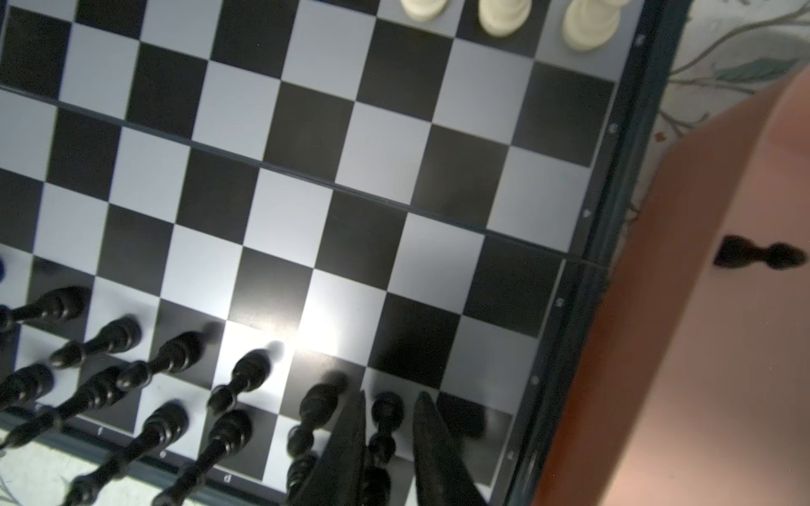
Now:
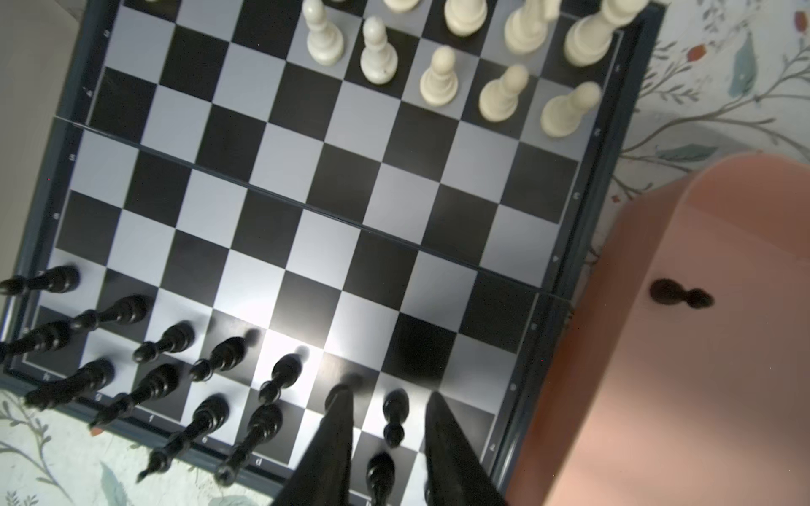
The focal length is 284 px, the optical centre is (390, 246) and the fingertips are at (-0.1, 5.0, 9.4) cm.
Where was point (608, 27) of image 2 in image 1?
out of view
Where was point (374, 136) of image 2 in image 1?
[345, 68]
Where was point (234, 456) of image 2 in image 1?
[179, 481]
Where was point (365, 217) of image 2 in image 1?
[337, 174]
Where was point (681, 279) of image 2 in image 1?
[751, 234]
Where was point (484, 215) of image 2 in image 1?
[490, 162]
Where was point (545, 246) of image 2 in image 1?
[572, 198]
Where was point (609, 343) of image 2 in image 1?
[667, 323]
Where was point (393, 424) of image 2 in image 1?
[383, 435]
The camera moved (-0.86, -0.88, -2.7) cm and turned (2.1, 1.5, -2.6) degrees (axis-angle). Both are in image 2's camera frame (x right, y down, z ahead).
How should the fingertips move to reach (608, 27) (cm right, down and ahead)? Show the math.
Match in image 1: out of view, so can't triangulate
Estimated depth ≈ 10.6 cm
Right of the camera ≈ 8.2 cm
Down from the camera ≈ -7.7 cm
Offset = (right, down, depth) − fingertips = (8.2, -7.7, 10.6) − (-0.1, 5.0, 9.4) = (8.3, -12.7, 1.2) cm
If I closed now, would that point be between the fingertips? no
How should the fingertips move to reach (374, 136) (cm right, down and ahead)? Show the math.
Match in image 1: (345, 68)
Lens distortion: small
Corrected for the turn = (345, 68) rotated by (-2.1, -1.5, 2.6) degrees = (346, 80)
Disparity in y = 80 − 136 = -56 px
Pixels from centre = 80 − 246 = -166 px
Depth = (focal length × move down − pixels from centre × move ahead) / disparity = (284 × (-0.88) − (-166) × (-2.7)) / (-56) = (-249.92 − 448.2) / (-56) = -698.12 / (-56) = 12.5 cm
Right of the camera ≈ -0.7 cm
Down from the camera ≈ -4.5 cm
Offset = (right, down, depth) − fingertips = (-0.7, -4.5, 12.5) − (-0.1, 5.0, 9.4) = (-0.6, -9.5, 3.1) cm
If I closed now, would that point be between the fingertips? no
